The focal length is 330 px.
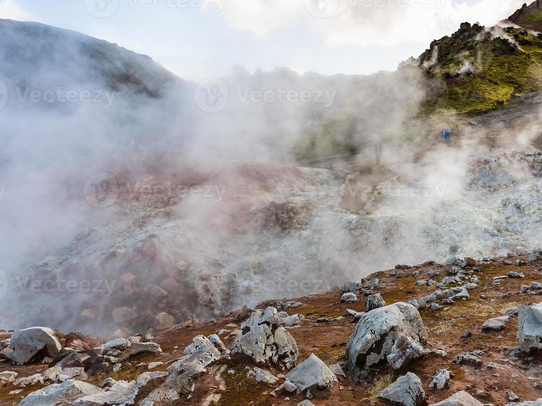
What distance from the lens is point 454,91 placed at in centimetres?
4682

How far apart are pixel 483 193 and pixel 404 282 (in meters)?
11.8

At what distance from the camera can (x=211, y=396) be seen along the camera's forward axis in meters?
5.54

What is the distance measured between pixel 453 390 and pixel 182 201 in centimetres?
2302

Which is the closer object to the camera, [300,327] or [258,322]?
[258,322]

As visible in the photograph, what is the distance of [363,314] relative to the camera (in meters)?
8.98

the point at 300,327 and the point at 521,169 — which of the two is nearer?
the point at 300,327

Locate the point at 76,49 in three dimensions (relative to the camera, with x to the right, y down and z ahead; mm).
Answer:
(-27488, -21893, 48984)

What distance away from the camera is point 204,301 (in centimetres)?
1814

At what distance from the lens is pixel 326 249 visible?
19.6m

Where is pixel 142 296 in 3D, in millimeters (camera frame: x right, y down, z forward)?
(-6865, 5065, 18327)

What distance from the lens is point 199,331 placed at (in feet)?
40.9

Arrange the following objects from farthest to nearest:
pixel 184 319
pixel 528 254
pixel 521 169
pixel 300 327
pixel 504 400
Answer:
pixel 521 169
pixel 184 319
pixel 528 254
pixel 300 327
pixel 504 400

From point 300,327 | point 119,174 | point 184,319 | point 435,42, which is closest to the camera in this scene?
point 300,327

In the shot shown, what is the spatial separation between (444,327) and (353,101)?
2346 inches

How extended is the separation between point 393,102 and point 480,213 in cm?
3585

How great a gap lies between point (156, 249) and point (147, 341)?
8.74 meters

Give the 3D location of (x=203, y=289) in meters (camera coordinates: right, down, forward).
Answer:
(-3.68, 4.82, 18.51)

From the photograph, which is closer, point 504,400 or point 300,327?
point 504,400

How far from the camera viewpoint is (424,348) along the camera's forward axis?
6.03m

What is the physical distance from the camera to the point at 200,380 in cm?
591

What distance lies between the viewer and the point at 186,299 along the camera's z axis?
716 inches

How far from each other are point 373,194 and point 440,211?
5.40 m
